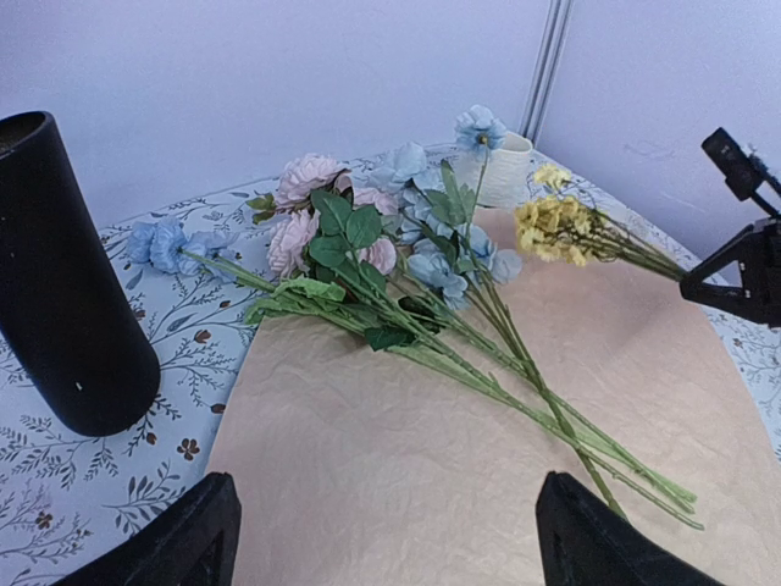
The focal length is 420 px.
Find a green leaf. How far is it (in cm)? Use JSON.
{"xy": [364, 226], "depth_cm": 35.6}
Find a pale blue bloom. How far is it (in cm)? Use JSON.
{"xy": [478, 128], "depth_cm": 42.5}
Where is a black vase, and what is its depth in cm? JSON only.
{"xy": [68, 324], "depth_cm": 18.5}
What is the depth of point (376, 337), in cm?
31.7
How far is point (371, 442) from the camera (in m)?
0.277
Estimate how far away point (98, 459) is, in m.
0.233
